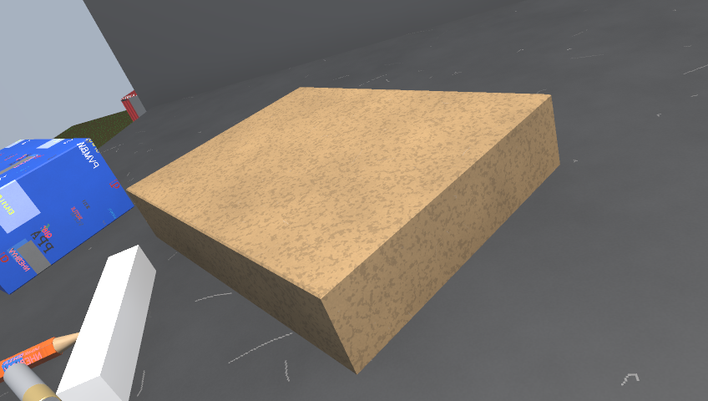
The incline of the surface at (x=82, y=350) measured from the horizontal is 0 deg.
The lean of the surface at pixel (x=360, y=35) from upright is 0 deg.
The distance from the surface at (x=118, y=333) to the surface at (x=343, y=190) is 12 cm.
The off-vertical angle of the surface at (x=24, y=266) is 0 deg.
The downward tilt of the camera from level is 29 deg.
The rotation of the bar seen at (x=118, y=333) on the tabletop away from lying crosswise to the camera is 76 deg.
